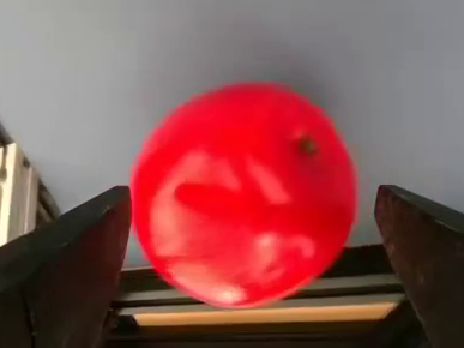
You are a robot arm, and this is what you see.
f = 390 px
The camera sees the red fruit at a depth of 5 inches.
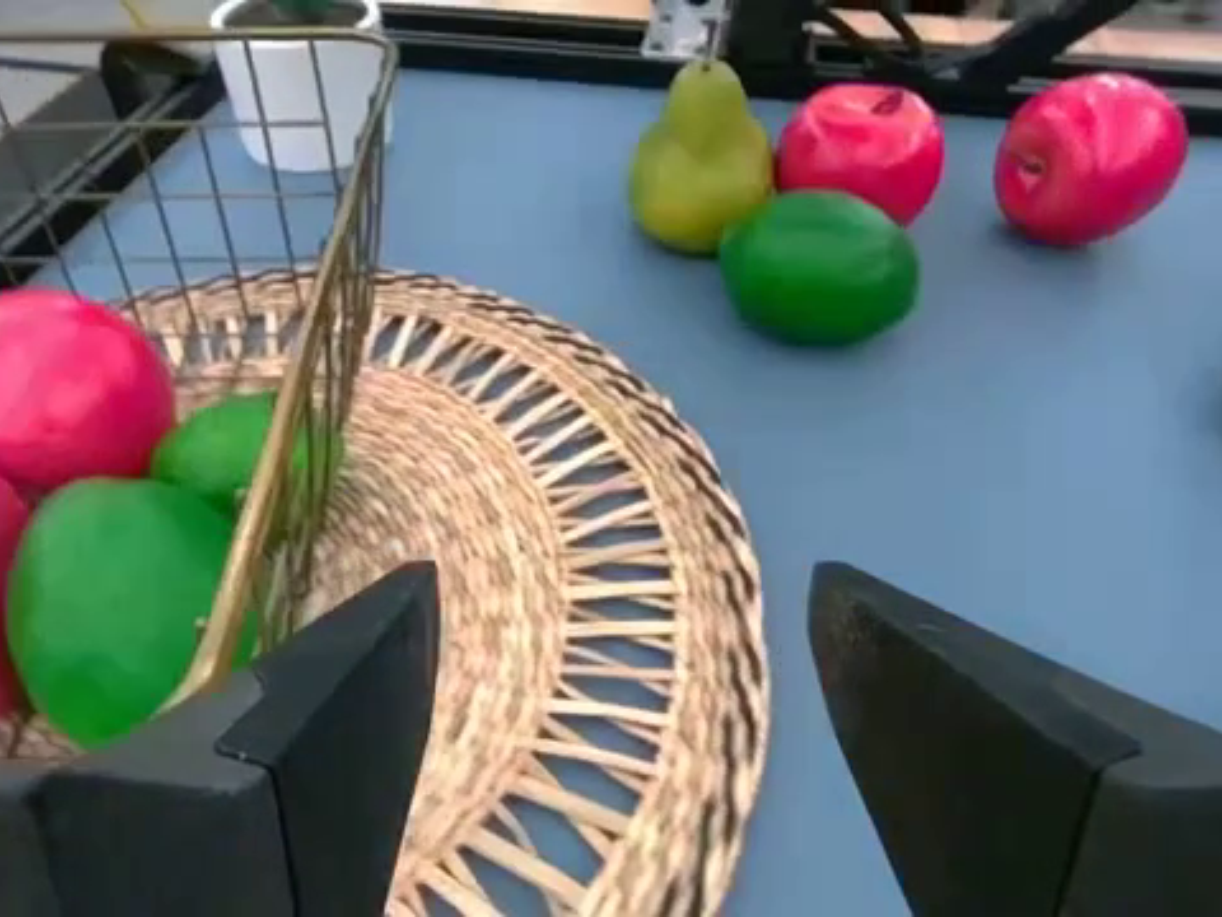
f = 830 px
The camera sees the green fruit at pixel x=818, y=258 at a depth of 14 inches.
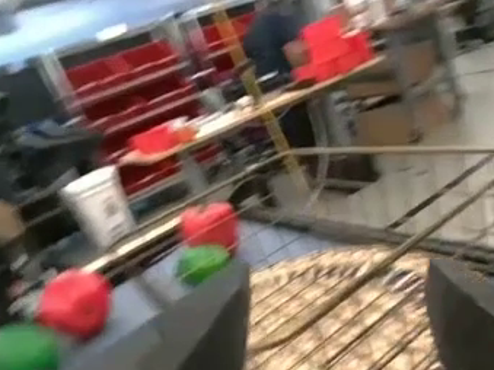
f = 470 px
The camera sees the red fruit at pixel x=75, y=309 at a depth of 21 inches.
